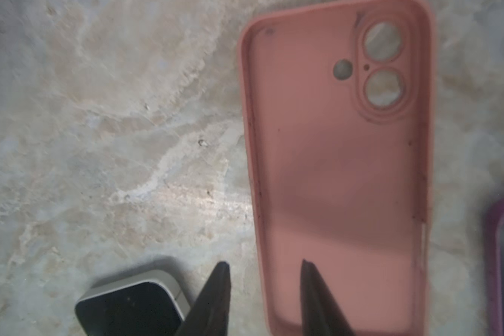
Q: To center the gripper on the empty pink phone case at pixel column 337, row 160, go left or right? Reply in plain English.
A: To reach the empty pink phone case at pixel column 337, row 160, the hand has to go right.
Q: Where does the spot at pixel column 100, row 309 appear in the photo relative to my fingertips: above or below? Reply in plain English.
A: In the photo, the spot at pixel column 100, row 309 is below the fingertips.
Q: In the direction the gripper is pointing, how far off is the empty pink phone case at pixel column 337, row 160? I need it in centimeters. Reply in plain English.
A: Only counting the approach direction, the empty pink phone case at pixel column 337, row 160 is forward of the fingertip plane by 3.5 cm.
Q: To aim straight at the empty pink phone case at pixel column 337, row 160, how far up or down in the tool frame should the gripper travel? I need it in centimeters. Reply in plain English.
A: The vertical component of the empty pink phone case at pixel column 337, row 160's offset from the gripper axis, in the wrist image, is 2.5 cm up.
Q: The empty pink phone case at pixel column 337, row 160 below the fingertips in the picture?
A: No.
